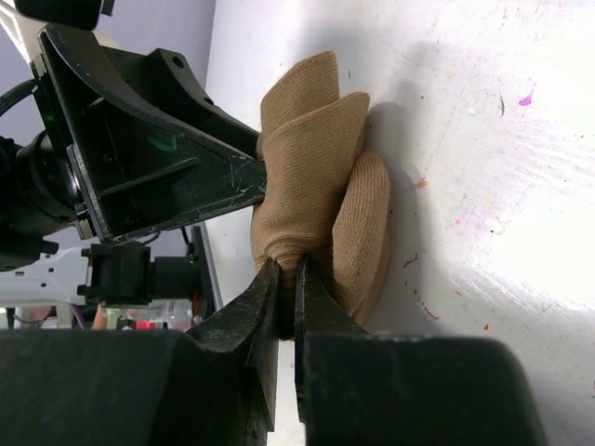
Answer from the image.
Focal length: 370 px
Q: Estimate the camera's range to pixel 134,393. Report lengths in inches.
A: 1.3 inches
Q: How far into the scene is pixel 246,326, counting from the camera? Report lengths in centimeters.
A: 8.1 centimeters
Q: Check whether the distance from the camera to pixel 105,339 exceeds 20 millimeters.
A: Yes
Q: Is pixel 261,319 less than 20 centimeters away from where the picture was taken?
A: Yes
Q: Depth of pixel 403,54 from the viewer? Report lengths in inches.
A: 5.4 inches
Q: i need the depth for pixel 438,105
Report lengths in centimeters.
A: 11.9 centimeters
